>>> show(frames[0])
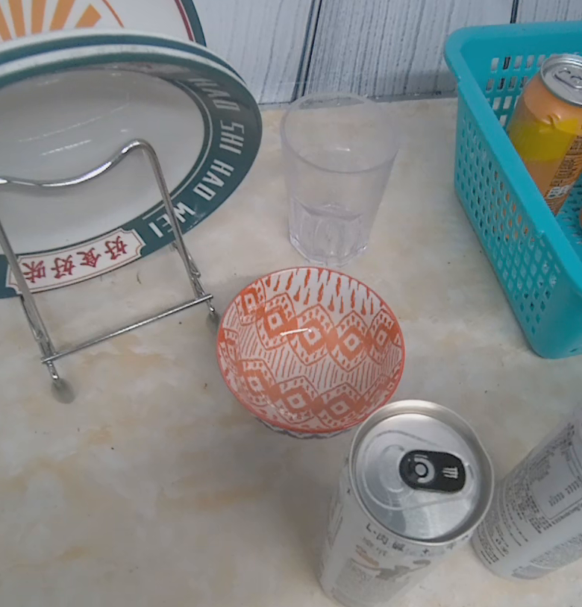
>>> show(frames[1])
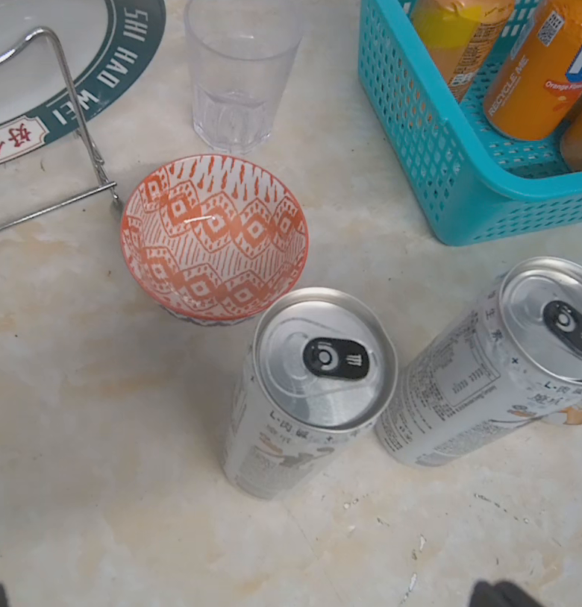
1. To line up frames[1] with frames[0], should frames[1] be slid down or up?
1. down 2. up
1
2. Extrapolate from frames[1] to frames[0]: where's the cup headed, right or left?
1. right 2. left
1
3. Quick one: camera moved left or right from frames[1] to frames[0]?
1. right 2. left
2
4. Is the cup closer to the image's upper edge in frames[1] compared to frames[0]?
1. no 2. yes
2
